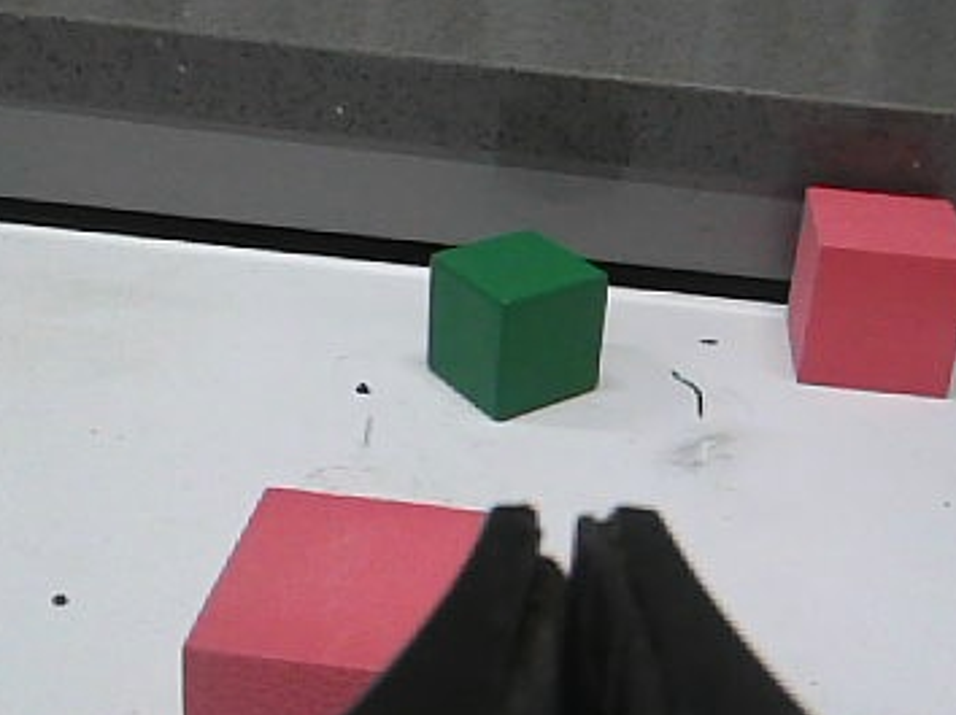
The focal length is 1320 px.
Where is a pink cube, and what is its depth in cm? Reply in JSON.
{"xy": [884, 279], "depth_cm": 49.7}
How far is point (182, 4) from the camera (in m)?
0.584
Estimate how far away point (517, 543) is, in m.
0.112
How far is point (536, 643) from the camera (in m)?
0.099
